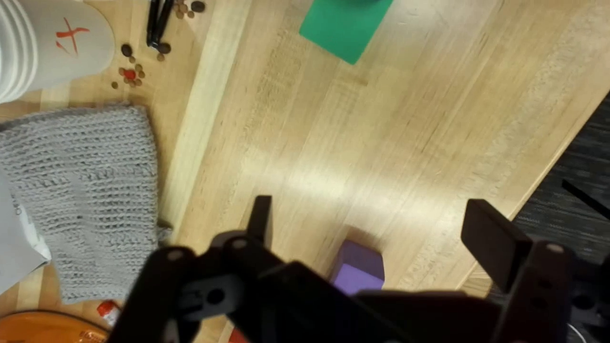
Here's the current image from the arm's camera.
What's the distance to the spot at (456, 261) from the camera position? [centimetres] The camera is 30.9 centimetres from the spot at (456, 261).
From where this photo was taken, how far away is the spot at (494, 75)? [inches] Roughly 10.1 inches.
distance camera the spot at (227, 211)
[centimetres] It's 32.9 centimetres away.
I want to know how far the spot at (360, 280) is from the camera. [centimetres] That's 28.6 centimetres.
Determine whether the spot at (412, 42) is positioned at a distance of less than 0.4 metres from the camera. yes
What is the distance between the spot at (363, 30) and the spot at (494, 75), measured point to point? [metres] approx 0.127 metres
